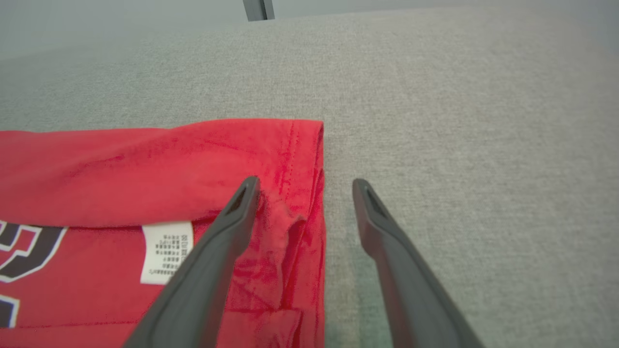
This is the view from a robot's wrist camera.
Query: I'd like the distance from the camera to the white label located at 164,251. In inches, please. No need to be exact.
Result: Its depth is about 4 inches.
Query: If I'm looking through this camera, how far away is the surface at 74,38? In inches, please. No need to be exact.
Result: Around 22 inches.
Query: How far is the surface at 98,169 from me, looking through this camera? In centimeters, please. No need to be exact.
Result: Somewhere near 13 centimeters.
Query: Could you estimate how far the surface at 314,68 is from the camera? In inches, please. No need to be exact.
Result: Roughly 8 inches from the viewpoint.
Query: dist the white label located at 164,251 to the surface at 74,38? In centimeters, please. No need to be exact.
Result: That's roughly 78 centimeters.
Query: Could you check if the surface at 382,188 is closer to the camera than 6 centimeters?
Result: no
